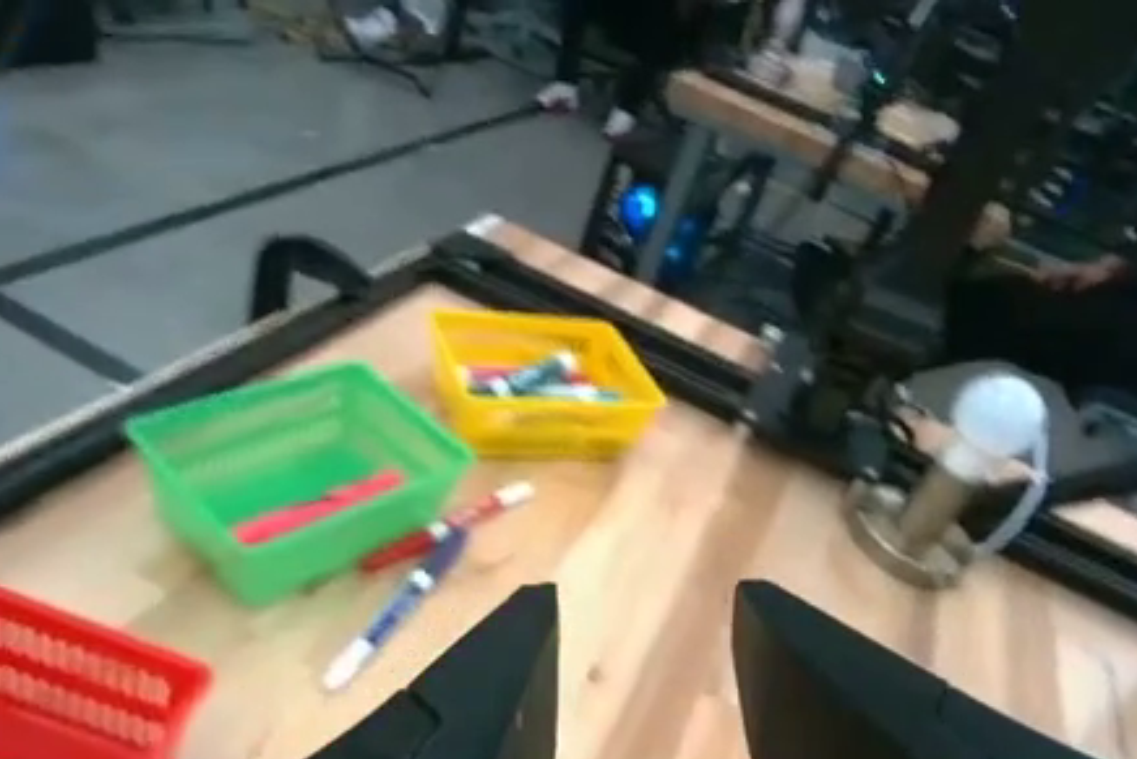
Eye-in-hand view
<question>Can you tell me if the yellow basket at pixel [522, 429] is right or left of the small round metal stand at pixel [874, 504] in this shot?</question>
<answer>left</answer>
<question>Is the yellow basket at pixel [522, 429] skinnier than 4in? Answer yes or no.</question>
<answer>no</answer>
